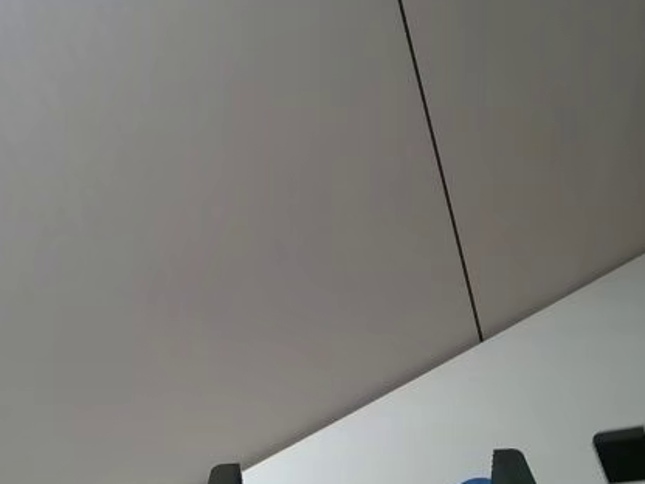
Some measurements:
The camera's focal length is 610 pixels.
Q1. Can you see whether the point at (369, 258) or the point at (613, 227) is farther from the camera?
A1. The point at (613, 227).

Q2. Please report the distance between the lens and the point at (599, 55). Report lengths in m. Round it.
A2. Approx. 0.66 m.

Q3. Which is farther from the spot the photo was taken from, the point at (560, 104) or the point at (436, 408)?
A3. The point at (560, 104).

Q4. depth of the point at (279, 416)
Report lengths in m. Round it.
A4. Approx. 0.55 m.

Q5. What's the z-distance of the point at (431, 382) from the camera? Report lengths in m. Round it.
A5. Approx. 0.59 m.

